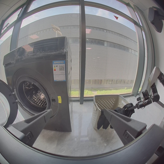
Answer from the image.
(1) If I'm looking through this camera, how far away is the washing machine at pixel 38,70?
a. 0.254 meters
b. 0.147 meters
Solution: a
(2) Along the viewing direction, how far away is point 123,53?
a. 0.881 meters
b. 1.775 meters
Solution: a
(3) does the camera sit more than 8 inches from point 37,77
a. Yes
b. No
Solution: a
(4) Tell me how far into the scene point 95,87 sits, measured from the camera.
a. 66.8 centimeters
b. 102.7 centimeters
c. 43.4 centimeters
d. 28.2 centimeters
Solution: b
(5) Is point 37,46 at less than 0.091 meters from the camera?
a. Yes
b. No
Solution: b
